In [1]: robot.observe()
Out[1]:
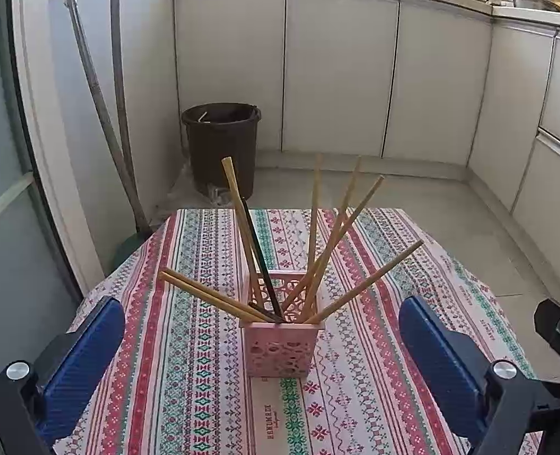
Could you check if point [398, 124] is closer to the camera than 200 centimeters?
Yes
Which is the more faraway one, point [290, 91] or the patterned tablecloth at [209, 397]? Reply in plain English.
It's point [290, 91].
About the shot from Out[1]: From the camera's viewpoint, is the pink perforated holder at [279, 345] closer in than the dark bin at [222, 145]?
Yes
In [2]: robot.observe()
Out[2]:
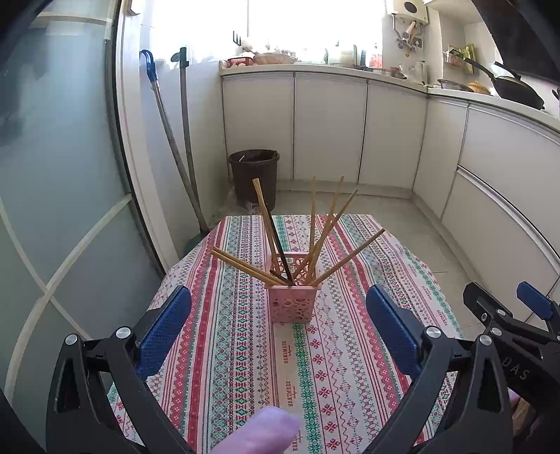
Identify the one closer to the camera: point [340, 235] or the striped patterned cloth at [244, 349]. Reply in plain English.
The striped patterned cloth at [244, 349] is nearer.
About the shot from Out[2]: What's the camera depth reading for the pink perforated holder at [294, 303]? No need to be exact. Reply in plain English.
Close to 31 centimeters.
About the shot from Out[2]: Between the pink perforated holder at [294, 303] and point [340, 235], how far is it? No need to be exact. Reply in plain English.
The distance is about 28 centimeters.
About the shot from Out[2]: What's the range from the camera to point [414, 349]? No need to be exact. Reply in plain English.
6 centimeters or so.
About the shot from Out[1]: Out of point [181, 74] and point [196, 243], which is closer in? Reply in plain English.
Point [196, 243].
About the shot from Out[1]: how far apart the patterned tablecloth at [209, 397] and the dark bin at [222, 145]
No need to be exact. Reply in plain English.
Close to 80 centimeters.
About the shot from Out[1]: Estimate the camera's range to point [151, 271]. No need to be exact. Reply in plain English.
That's 49 centimeters.
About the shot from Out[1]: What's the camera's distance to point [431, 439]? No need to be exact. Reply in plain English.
28 centimeters from the camera.
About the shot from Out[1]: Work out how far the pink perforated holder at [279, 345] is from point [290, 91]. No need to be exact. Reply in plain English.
Somewhere around 104 centimeters.
